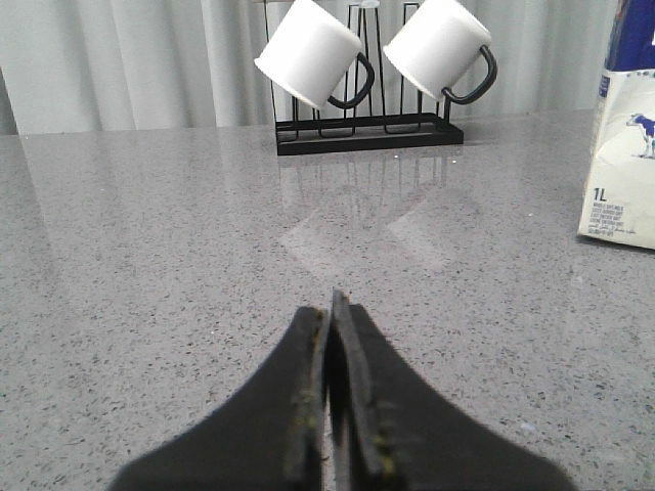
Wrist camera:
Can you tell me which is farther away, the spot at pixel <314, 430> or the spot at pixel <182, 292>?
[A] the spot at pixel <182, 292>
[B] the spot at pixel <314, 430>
[A] the spot at pixel <182, 292>

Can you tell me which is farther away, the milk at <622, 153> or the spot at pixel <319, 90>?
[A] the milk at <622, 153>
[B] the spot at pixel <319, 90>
[B] the spot at pixel <319, 90>

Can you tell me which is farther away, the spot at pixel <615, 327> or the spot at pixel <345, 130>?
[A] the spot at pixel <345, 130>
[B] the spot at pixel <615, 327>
[A] the spot at pixel <345, 130>

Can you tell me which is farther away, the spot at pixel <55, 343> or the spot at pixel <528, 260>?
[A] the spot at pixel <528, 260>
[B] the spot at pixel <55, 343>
[A] the spot at pixel <528, 260>

